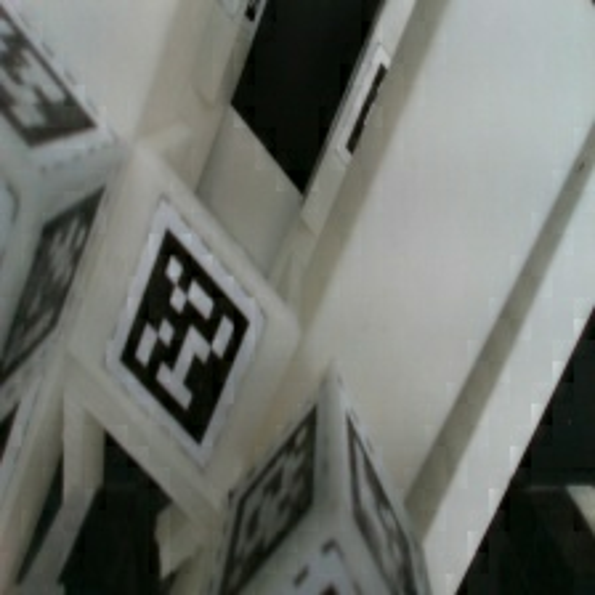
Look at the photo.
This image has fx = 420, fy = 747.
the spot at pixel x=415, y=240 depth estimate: 9 centimetres
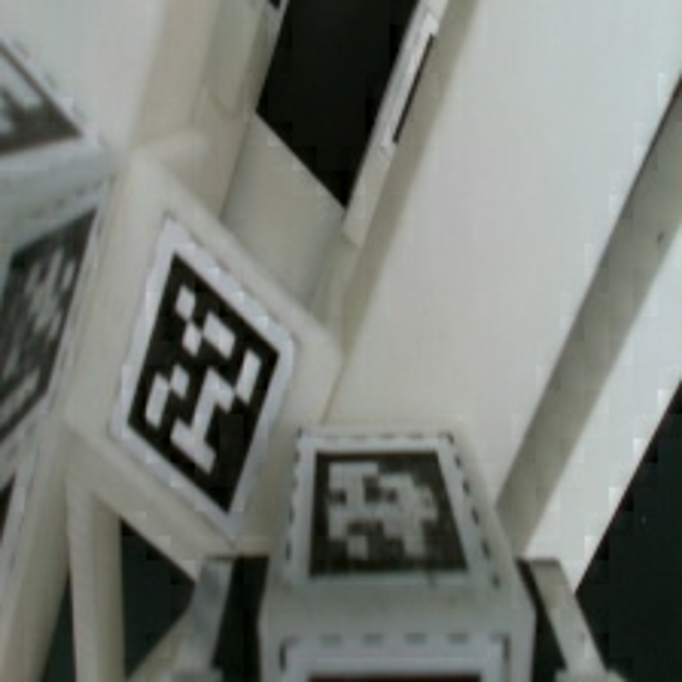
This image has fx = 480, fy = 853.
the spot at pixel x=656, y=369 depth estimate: 16 centimetres
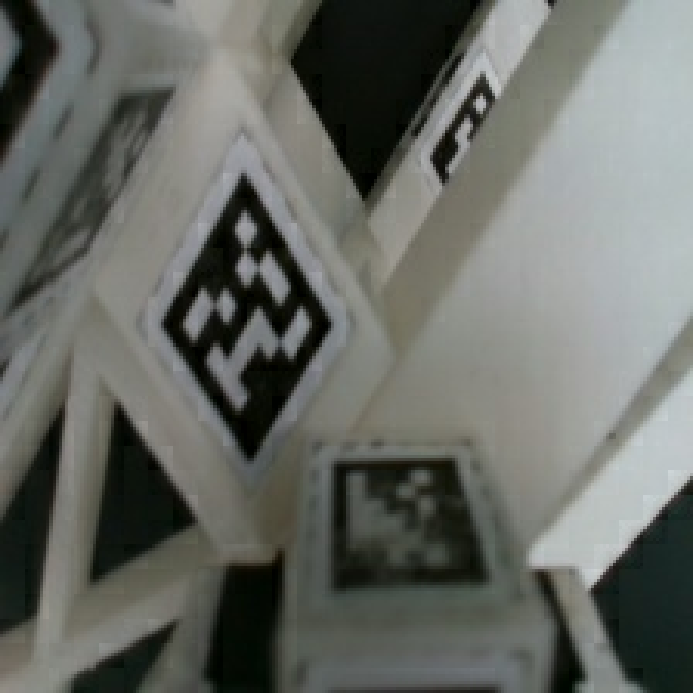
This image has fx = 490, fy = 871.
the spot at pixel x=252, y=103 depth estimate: 8 centimetres
